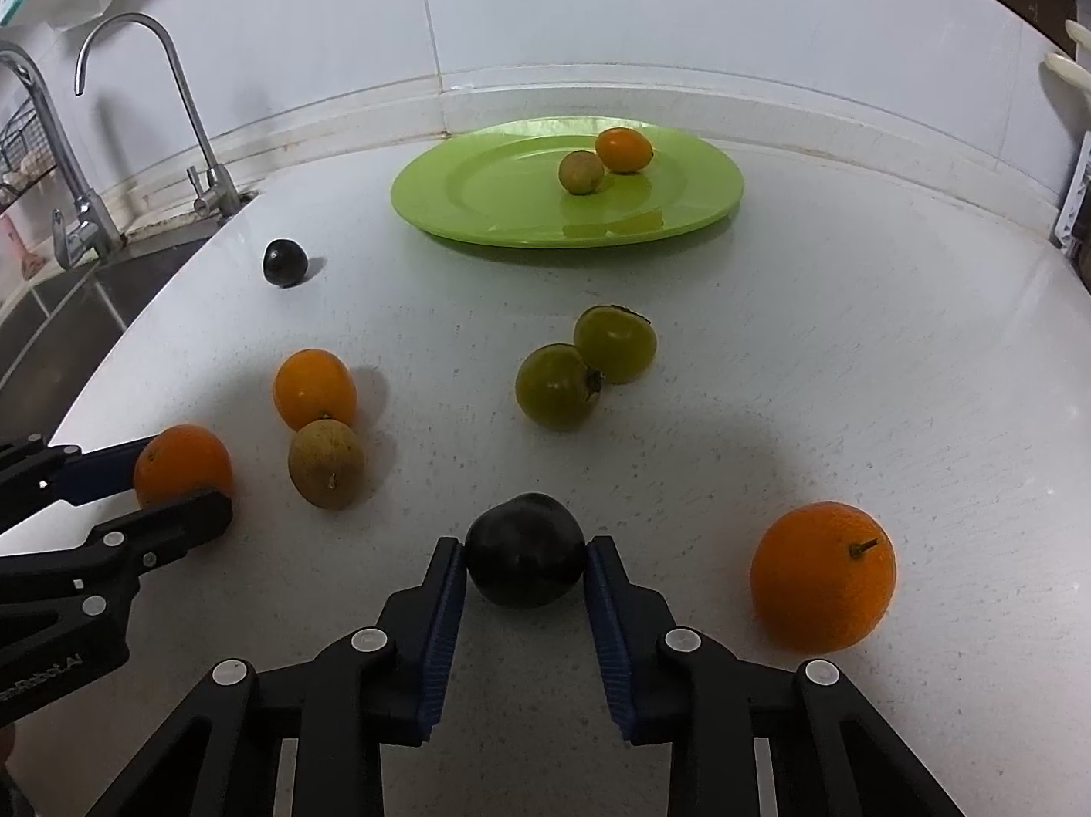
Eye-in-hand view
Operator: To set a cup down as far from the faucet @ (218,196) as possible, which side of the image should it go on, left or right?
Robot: right
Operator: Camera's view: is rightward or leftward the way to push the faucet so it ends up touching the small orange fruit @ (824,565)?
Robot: rightward
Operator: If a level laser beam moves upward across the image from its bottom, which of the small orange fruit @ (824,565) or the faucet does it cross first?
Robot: the small orange fruit
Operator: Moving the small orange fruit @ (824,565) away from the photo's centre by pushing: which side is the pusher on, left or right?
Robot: left
